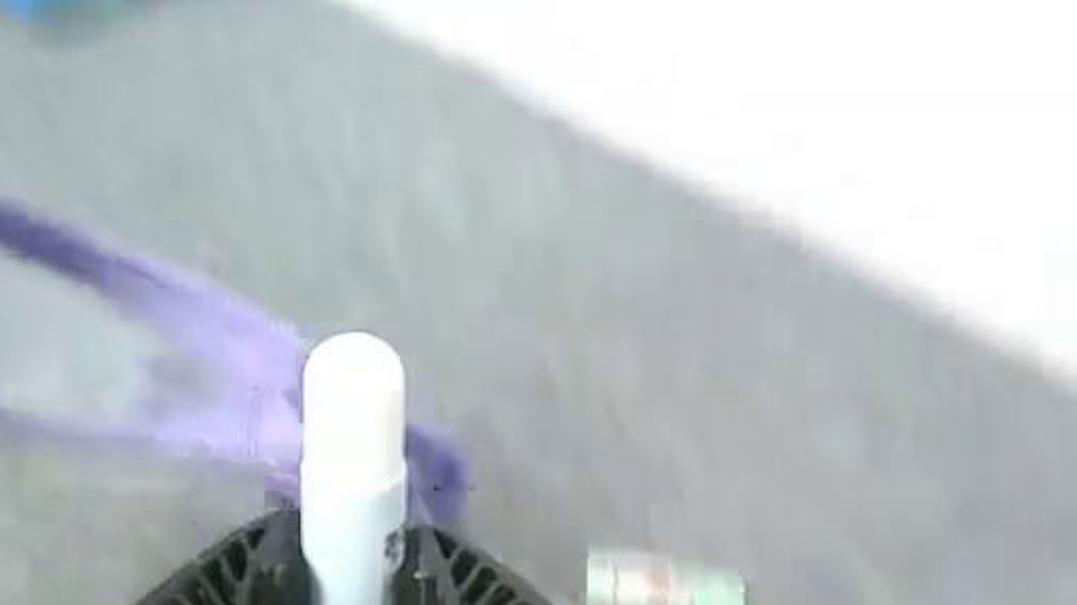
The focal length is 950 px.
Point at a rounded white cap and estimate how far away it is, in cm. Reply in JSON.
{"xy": [354, 373], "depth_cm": 11.7}
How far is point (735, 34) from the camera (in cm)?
45.8
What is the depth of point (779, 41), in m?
0.447
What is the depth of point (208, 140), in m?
0.517
